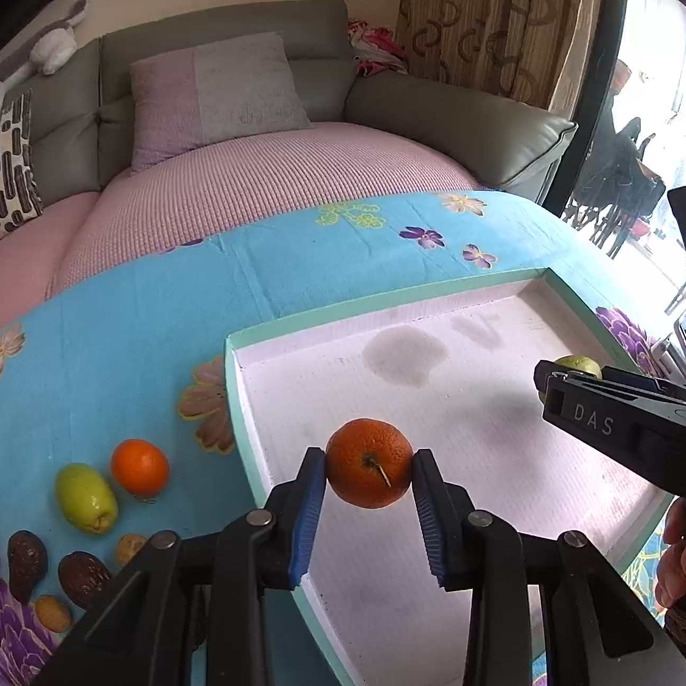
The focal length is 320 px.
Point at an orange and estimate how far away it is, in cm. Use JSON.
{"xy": [369, 456], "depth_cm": 11.4}
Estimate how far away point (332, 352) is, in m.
0.220
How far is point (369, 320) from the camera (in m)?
0.226
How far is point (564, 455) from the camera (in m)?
0.189
